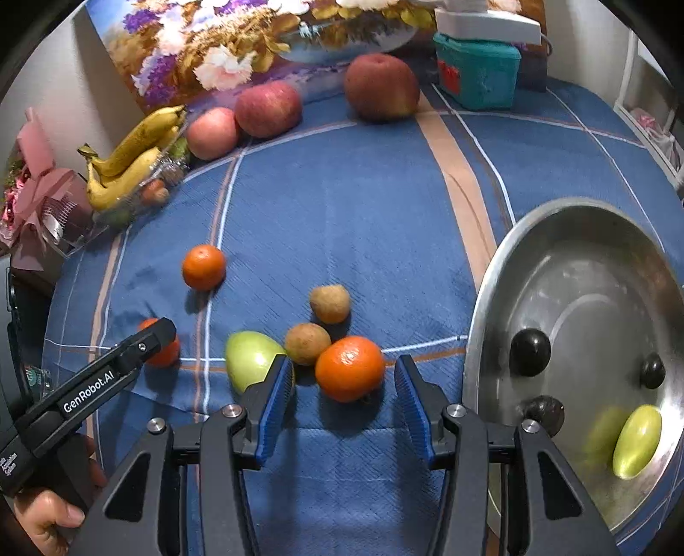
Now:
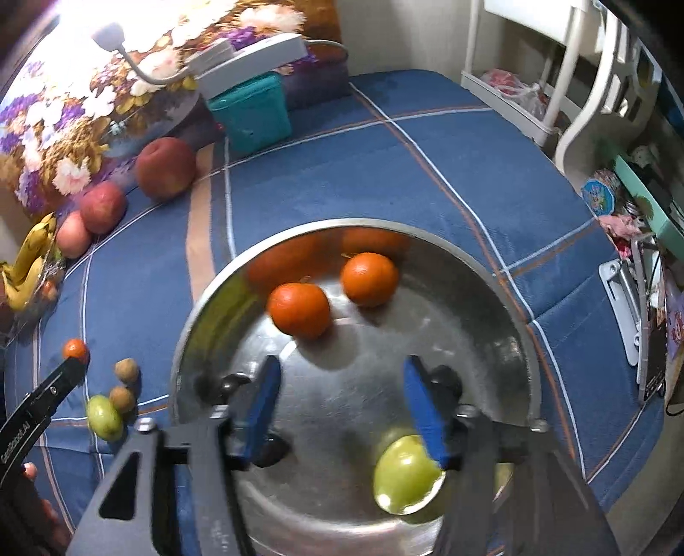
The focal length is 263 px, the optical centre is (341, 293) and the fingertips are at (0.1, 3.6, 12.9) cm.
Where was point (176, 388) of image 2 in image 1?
[479, 339]
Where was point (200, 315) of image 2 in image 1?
[512, 252]
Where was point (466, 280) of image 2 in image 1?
[668, 293]
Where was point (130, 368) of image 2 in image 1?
[345, 298]
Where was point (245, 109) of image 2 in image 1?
[496, 66]
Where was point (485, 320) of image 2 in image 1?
[674, 325]
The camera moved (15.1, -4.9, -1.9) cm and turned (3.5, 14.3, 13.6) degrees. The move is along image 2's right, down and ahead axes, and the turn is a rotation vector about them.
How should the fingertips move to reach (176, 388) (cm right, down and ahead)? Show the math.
Same point in image 1: (479, 339)
Lens distortion: too large to triangulate
Estimated depth ≈ 14.2 cm
Right of the camera ≈ -11.0 cm
Down from the camera ≈ 6.3 cm
From the fingertips = (right, down, depth) - fingertips = (-11.0, 6.3, 14.2) - (0.1, 3.6, 12.9) = (-11.1, 2.7, 1.3) cm
Would the fingertips close on that exact spot? no
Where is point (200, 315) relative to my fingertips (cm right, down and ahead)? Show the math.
Same point in image 1: (512, 252)
Lens distortion: too large to triangulate
Estimated depth ≈ 16.0 cm
Right of the camera ≈ -9.6 cm
Down from the camera ≈ 1.5 cm
From the fingertips = (right, down, depth) - fingertips = (-9.6, 1.5, 16.0) - (0.1, 3.6, 12.9) = (-9.7, -2.1, 3.1) cm
Would the fingertips close on that exact spot? no
